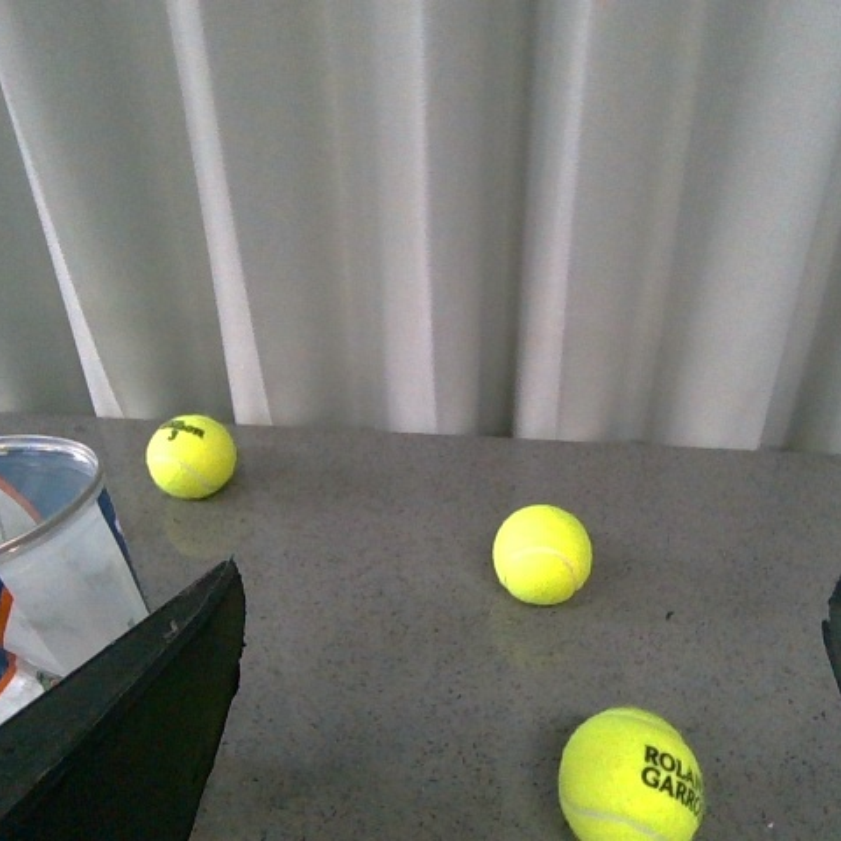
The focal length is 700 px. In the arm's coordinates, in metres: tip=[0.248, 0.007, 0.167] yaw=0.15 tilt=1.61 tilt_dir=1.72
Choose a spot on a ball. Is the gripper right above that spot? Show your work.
Ball: pixel (631, 780)
Where the gripper would land: below the picture
Error right in the picture ≈ 0.060 m
Error up in the picture ≈ 0.119 m
Picture right, in the arm's axes = (cos(yaw), sin(yaw)) = (cos(0.15), sin(0.15)) = (0.989, 0.149)
Picture up, in the arm's axes = (-sin(yaw), cos(yaw)) = (-0.149, 0.989)
Move = error right × picture right + error up × picture up = 0.060 × (0.989, 0.149) + 0.119 × (-0.149, 0.989) = (0.042, 0.127) m
Target = tip + move = (0.248, 0.007) + (0.042, 0.127) = (0.290, 0.134) m
Length of the move = √(0.042² + 0.127²) = 0.134 m
Lined up (within 0.02 m)? 0.134 ≥ 0.02, so no
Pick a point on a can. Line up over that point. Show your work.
Can: pixel (16, 551)
Where the gripper would land: below the picture
Error right in the picture ≈ -0.157 m
Error up in the picture ≈ 0.102 m
Picture right, in the arm's axes = (cos(yaw), sin(yaw)) = (cos(0.15), sin(0.15)) = (0.989, 0.149)
Picture up, in the arm's axes = (-sin(yaw), cos(yaw)) = (-0.149, 0.989)
Move = error right × picture right + error up × picture up = -0.157 × (0.989, 0.149) + 0.102 × (-0.149, 0.989) = (-0.170, 0.077) m
Target = tip + move = (0.248, 0.007) + (-0.170, 0.077) = (0.078, 0.084) m
Length of the move = √((-0.170)² + 0.077²) = 0.187 m
Lined up to begin with (within 0.02 m)? 0.187 ≥ 0.02, so no
